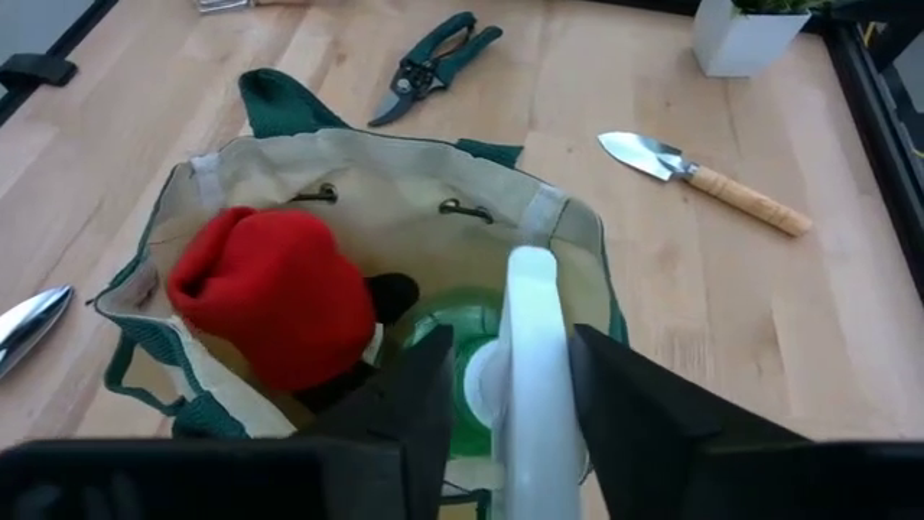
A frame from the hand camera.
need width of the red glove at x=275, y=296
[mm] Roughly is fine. Approximately 81 millimetres
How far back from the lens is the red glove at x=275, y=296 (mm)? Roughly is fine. Approximately 172 millimetres
